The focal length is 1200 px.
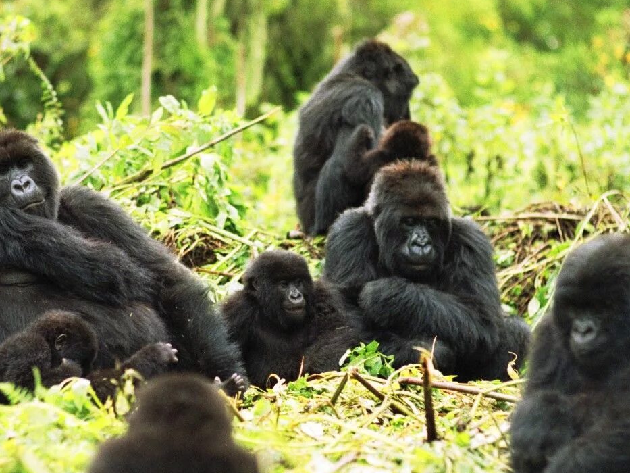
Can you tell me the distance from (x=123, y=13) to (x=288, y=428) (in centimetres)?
980

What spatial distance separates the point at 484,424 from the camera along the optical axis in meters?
4.15

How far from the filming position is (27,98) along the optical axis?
15695mm

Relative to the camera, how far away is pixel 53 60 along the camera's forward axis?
584 inches

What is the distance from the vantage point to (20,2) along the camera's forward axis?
49.6ft

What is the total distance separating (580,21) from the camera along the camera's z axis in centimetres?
2014

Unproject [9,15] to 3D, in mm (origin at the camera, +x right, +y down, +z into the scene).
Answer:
(-2200, -1591, 8582)

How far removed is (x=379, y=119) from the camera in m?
7.96

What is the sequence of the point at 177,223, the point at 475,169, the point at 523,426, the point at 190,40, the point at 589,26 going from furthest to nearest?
1. the point at 589,26
2. the point at 190,40
3. the point at 475,169
4. the point at 177,223
5. the point at 523,426

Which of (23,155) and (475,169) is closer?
(23,155)

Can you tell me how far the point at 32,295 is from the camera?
17.1 feet

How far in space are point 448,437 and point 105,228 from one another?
225 cm

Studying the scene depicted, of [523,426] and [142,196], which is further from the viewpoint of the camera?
[142,196]

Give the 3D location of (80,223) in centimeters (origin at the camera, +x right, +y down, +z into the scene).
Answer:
(-109, -6, 552)

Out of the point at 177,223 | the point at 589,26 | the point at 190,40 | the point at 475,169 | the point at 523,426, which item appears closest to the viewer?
the point at 523,426

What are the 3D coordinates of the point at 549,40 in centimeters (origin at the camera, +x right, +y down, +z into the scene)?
(388, -323, 2009)

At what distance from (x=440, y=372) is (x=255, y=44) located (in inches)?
310

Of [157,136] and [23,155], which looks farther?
[157,136]

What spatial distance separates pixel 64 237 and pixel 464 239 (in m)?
2.04

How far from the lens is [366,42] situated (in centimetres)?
835

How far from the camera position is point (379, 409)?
4.31 m

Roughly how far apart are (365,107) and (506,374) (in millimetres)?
2643

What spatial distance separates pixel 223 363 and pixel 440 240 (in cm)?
134
